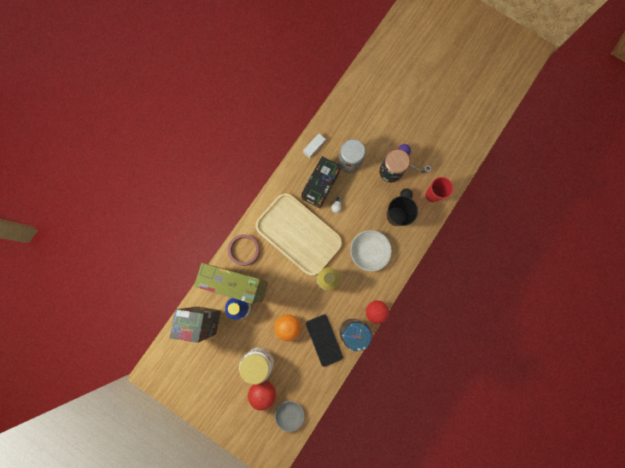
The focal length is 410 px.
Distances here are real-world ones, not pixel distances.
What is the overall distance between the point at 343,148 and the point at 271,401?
0.74 m

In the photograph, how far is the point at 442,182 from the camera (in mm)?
1224

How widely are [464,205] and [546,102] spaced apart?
2.227ft

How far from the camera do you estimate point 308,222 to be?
126.6cm

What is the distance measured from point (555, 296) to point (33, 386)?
2.34m

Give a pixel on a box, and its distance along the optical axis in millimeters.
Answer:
(320,182), 1206 millimeters

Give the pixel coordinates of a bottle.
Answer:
[328,279]

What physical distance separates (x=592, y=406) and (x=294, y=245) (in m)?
1.58

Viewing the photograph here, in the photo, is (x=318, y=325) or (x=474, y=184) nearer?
(x=318, y=325)

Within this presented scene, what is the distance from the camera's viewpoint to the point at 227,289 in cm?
101.6

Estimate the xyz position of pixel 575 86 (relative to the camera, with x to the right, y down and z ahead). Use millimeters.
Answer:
(1299, -732, 2004)

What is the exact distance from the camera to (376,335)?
1.83 meters

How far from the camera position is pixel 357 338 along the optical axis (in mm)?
1082

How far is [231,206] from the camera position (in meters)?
1.91

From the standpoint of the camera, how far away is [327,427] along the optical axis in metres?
1.78

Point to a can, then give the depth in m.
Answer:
(394,165), 1.182 m

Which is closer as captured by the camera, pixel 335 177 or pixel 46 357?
pixel 335 177

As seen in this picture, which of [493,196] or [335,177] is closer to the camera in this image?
[335,177]

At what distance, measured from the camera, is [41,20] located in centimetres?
203.0

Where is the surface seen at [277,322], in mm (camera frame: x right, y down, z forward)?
(-98, 252, 1171)
